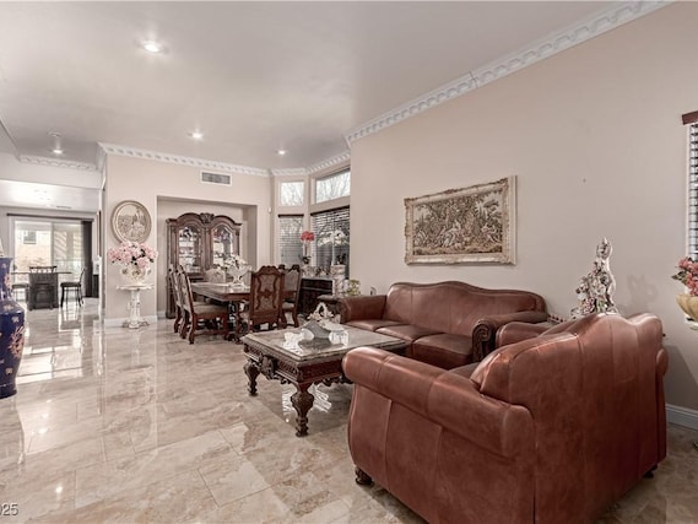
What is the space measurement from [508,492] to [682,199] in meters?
2.59

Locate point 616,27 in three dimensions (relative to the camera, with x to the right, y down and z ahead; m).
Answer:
(2.11, -1.85, 2.94)

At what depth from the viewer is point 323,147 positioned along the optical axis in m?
6.44

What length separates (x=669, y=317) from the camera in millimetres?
2716

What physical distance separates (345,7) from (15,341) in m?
3.96

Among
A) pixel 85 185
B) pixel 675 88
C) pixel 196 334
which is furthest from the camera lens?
pixel 85 185

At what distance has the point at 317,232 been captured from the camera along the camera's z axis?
7580 mm

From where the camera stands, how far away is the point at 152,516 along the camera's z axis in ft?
5.45

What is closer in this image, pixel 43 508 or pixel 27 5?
pixel 43 508

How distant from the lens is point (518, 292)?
3469mm

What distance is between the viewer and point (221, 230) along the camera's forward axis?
7.89 meters

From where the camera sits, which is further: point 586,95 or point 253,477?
point 586,95

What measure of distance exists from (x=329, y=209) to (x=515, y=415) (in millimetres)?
6164

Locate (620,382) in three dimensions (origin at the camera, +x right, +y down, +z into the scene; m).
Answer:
(1.19, 0.53, 1.64)

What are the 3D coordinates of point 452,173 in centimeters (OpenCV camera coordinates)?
(118, -102, 426)

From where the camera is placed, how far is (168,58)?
3549mm

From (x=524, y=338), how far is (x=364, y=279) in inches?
125

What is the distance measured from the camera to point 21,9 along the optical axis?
286 cm

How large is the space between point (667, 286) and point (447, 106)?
280cm

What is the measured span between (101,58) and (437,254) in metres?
4.04

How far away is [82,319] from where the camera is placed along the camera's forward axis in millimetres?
7285

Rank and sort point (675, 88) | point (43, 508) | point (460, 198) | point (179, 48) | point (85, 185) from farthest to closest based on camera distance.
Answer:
1. point (85, 185)
2. point (460, 198)
3. point (179, 48)
4. point (675, 88)
5. point (43, 508)

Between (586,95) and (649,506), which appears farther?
(586,95)
